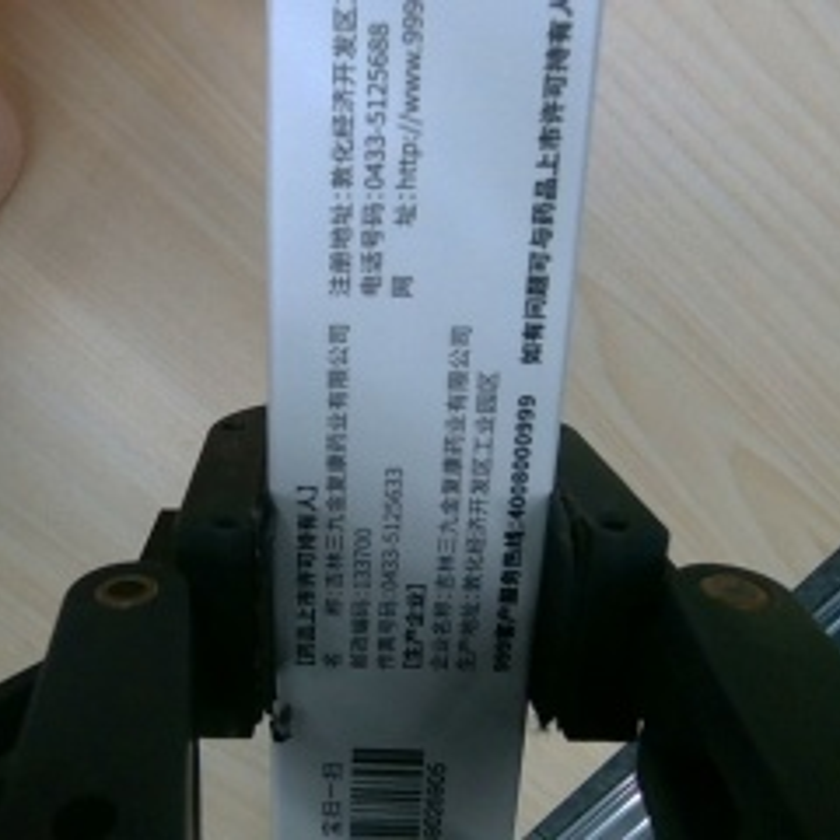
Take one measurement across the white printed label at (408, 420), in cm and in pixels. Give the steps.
True size ≈ 2.5 cm
Edge pixels: (271, 420), (558, 420)
Apparent size = 558 - 271 = 287 px
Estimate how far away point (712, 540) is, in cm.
27.0
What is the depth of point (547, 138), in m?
0.06
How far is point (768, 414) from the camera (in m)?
0.26
